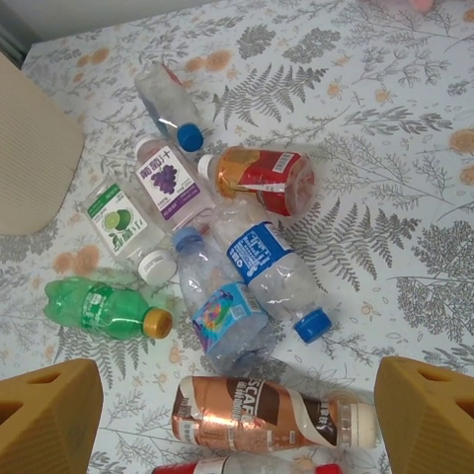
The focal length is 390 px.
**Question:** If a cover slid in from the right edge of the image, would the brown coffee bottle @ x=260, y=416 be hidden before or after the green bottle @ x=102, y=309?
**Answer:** Before.

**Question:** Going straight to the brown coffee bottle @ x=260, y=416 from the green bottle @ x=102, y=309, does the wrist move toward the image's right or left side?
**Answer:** Right.

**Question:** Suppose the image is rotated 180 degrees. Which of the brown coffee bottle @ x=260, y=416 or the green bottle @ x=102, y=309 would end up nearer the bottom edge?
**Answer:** The green bottle.

